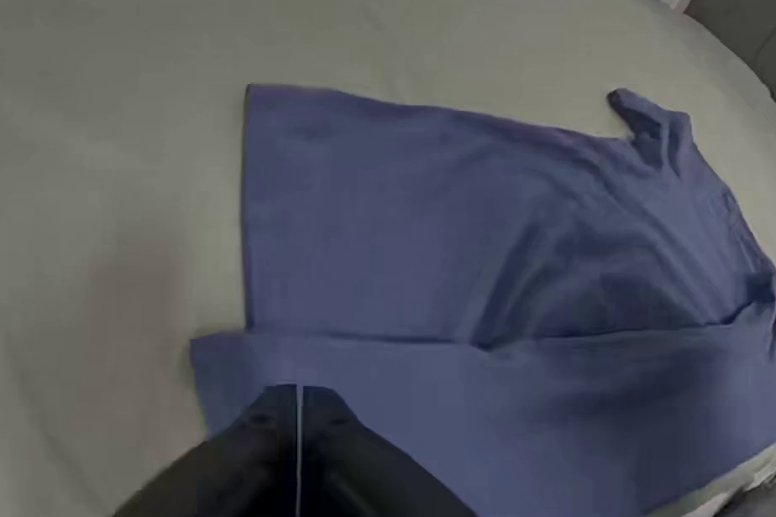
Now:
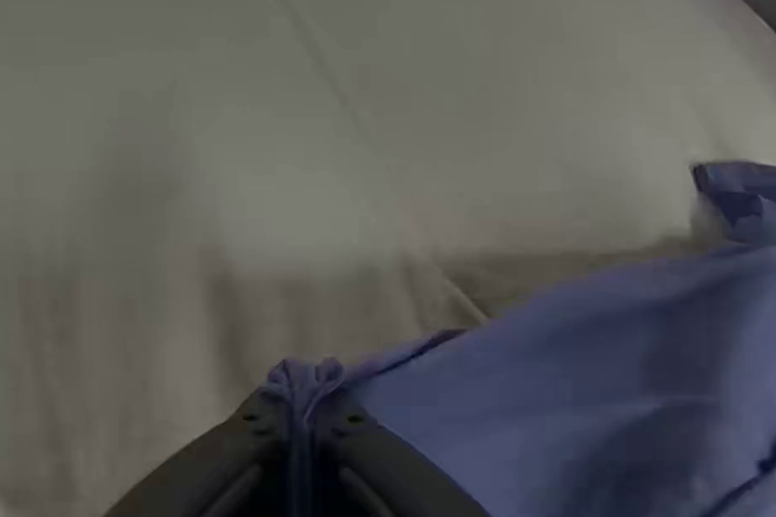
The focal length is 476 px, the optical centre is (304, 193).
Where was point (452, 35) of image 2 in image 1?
[451, 9]
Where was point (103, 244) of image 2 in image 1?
[230, 54]
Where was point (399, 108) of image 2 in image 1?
[411, 33]
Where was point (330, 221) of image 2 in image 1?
[365, 70]
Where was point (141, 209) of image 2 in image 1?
[254, 44]
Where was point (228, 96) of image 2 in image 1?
[306, 8]
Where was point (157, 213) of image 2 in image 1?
[263, 47]
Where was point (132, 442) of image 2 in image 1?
[237, 139]
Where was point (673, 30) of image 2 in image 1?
[642, 48]
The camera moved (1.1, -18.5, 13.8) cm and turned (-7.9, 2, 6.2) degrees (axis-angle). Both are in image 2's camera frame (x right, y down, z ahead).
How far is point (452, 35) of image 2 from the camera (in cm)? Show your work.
Match in image 1: (451, 9)
Lens distortion: too large to triangulate
Depth ≈ 37.4 cm
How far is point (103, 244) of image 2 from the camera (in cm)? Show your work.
Match in image 1: (230, 54)
Lens distortion: too large to triangulate
Depth ≈ 22.4 cm
